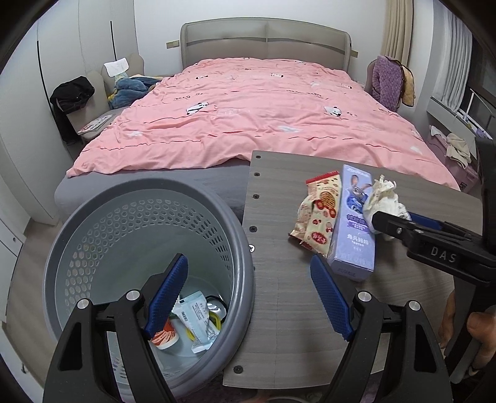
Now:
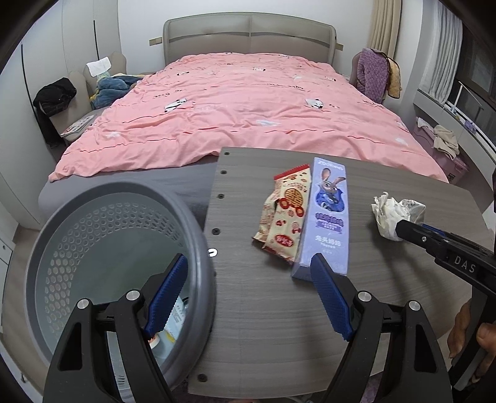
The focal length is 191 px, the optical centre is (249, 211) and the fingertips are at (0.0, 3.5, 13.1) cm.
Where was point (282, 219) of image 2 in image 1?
[318, 219]
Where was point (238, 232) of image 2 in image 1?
[274, 229]
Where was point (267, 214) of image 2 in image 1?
[304, 213]
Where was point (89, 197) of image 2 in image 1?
[115, 193]
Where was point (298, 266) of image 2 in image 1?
[332, 261]
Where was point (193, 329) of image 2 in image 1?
[237, 320]
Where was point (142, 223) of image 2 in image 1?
[172, 220]
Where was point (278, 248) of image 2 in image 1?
[314, 245]
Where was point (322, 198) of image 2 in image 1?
[352, 201]
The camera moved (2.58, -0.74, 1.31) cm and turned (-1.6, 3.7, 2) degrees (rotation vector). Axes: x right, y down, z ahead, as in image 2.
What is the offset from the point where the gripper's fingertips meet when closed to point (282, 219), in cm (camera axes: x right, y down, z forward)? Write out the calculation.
In image 1: (318, 219)
Lens distortion: too large to triangulate
Estimated depth ≈ 17.3 cm
Right of the camera = (x - centre x) × depth / focal length = (282 - 249) × 17.3 / 191 = 3.0 cm
Down from the camera = (y - centre y) × depth / focal length = (219 - 211) × 17.3 / 191 = 0.7 cm
From the fingertips = (right, down, depth) - fingertips = (3.0, 0.7, 17.3) - (0.0, 3.5, 13.1) = (3.0, -2.8, 4.2) cm
If I closed now, would that point be between the fingertips? no
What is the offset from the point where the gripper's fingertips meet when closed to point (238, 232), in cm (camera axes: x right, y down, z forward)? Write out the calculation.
In image 1: (274, 229)
Lens distortion: small
Without the rotation = (274, 229) rotated by (1.6, -3.7, -2) degrees = (262, 223)
Disparity in x = 262 - 238 = 24 px
Pixels from centre = 262 - 249 = 13 px
Depth = (focal length × move right - pixels from centre × move ahead) / disparity = (191 × 2.58 - 13 × 1.31) / 24 = (492.78 - 17.03) / 24 = 475.75 / 24 = 19.8 cm
Right of the camera = (x - centre x) × depth / focal length = (238 - 249) × 19.8 / 191 = -1.1 cm
Down from the camera = (y - centre y) × depth / focal length = (232 - 211) × 19.8 / 191 = 2.2 cm
From the fingertips = (right, down, depth) - fingertips = (-1.1, 2.2, 19.8) - (0.0, 3.5, 13.1) = (-1.1, -1.3, 6.7) cm
If I closed now, would that point be between the fingertips? no
